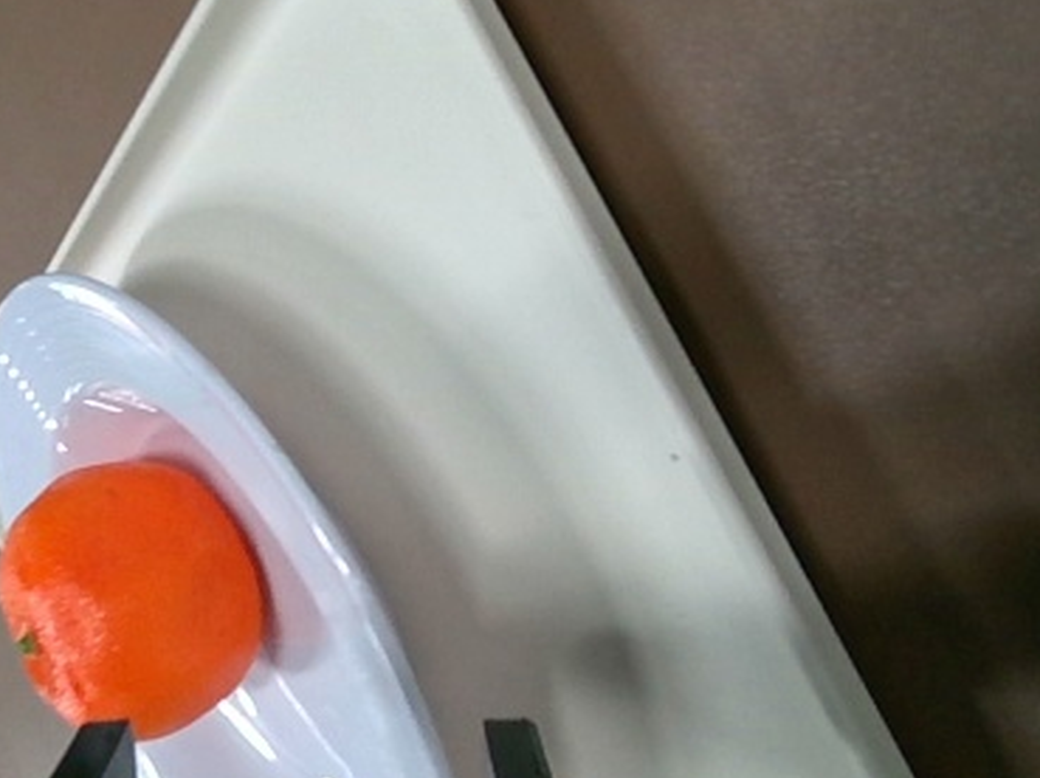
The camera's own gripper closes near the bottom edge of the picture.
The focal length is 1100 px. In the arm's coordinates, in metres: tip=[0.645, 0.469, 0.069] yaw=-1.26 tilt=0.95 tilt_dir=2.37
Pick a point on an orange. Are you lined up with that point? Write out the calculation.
Orange: at (131, 593)
Spot straight below the gripper: (591, 585)
Offset right in the picture ≈ -0.108 m
Offset up in the picture ≈ -0.049 m
Picture right, in the arm's axes = (cos(yaw), sin(yaw)) = (cos(-1.26), sin(-1.26)) = (0.306, -0.952)
Picture up, in the arm's axes = (-sin(yaw), cos(yaw)) = (0.952, 0.306)
Move = offset right × picture right + offset up × picture up = -0.108 × (0.306, -0.952) + (-0.049) × (0.952, 0.306) = (-0.080, 0.088) m
Goal = tip + move = (0.645, 0.469) + (-0.080, 0.088) = (0.565, 0.557) m
Length of the move = √((-0.080)² + 0.088²) = 0.119 m
Lined up (within 0.02 m)? 0.119 ≥ 0.02, so no
